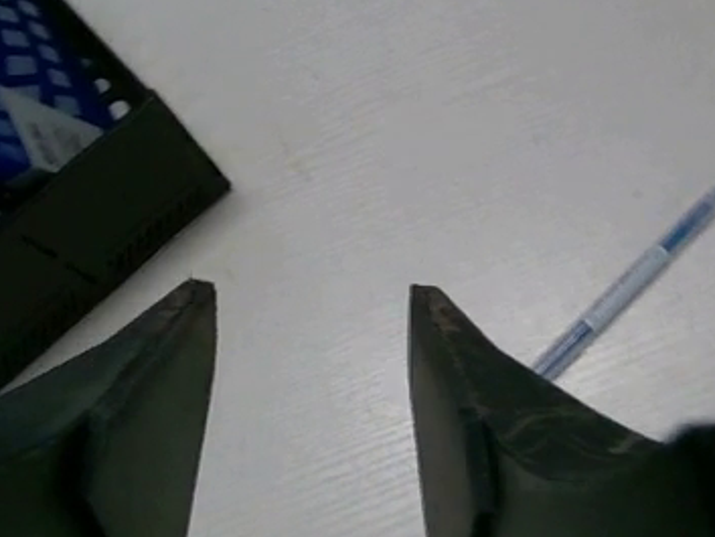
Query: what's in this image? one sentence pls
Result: A wrist-camera view of a pale tabletop with a dark open box holding something blue and white at the upper left, a clear and blue pen at the right, and two dark gripper fingers at the bottom.
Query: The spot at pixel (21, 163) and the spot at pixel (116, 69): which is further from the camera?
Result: the spot at pixel (116, 69)
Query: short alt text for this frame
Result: Gripper over table with pen and box
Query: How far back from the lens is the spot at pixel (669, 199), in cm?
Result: 36.6 cm
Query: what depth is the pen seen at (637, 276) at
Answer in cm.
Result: 35.7 cm
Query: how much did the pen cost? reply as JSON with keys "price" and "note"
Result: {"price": null, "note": "can't tell the price from the photo"}
